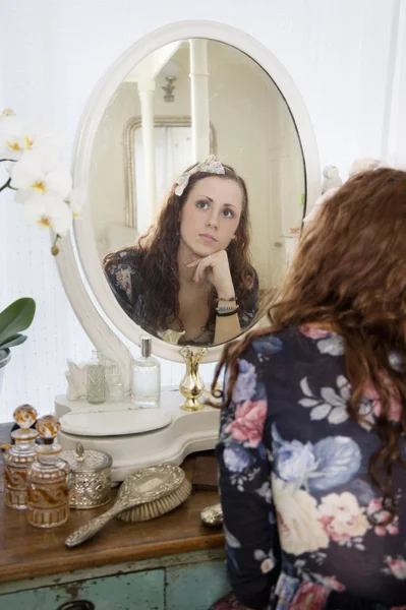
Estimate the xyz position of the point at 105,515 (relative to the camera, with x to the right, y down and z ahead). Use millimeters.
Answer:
(-141, 305, 894)

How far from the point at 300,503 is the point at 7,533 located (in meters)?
0.45

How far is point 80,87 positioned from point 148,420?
62 centimetres

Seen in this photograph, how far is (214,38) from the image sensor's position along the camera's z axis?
1.17 m

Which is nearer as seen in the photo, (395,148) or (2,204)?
(2,204)

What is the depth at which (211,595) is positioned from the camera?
93 centimetres

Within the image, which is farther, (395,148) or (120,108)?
(395,148)

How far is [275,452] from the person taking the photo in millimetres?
722

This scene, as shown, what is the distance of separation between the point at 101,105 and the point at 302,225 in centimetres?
47

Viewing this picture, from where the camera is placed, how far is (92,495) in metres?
0.97

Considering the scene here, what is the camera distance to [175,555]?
0.90 m

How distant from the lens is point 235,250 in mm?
1239

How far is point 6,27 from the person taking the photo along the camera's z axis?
1093 mm

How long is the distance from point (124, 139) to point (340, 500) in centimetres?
74

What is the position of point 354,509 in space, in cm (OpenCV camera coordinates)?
(17, 23, 69)

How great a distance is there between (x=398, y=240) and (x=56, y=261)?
641 millimetres

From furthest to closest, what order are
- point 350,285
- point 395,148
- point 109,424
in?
1. point 395,148
2. point 109,424
3. point 350,285

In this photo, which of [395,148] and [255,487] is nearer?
[255,487]

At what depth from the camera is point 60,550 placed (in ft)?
2.80

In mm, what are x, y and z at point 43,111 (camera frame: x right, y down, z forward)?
(-289, -351, 1119)

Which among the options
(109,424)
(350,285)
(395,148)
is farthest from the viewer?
(395,148)

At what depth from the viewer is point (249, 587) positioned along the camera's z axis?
778mm

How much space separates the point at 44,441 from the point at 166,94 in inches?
25.7
